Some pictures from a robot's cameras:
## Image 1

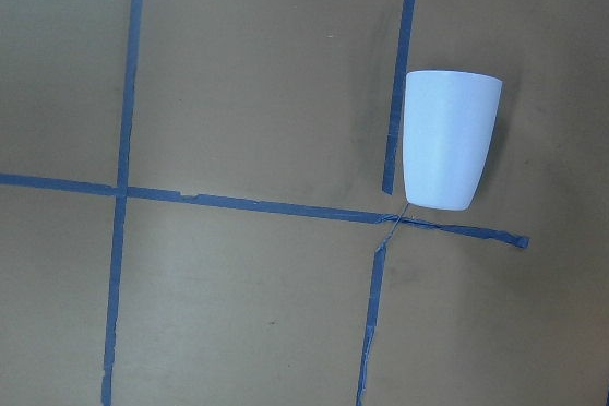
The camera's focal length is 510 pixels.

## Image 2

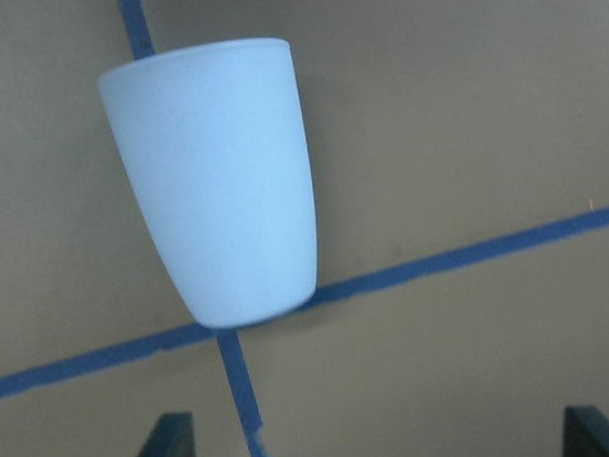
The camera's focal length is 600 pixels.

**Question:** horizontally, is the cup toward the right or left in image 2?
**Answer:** Left

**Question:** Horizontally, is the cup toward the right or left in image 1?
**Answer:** Right

